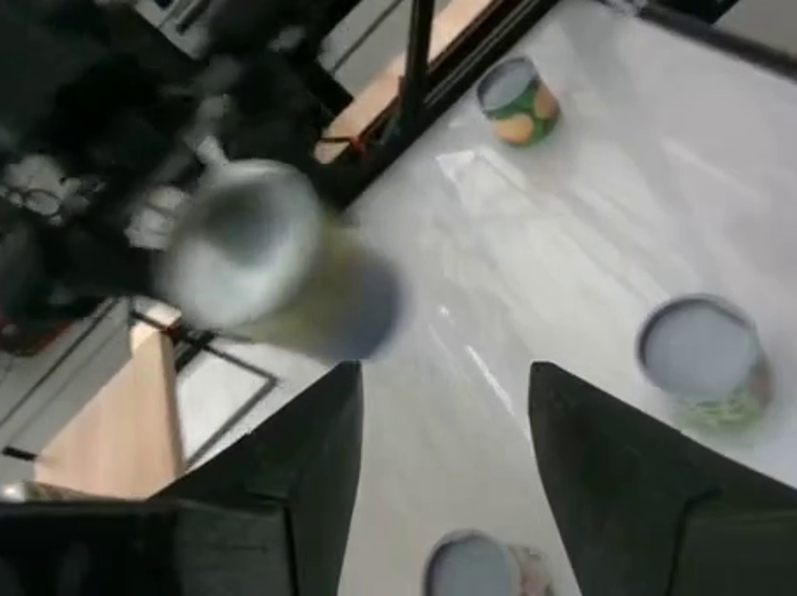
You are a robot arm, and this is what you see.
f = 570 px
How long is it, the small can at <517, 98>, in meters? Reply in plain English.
That's around 0.080 m.
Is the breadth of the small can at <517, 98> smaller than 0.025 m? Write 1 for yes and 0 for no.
0
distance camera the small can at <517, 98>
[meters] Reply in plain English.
Approximately 0.509 m.
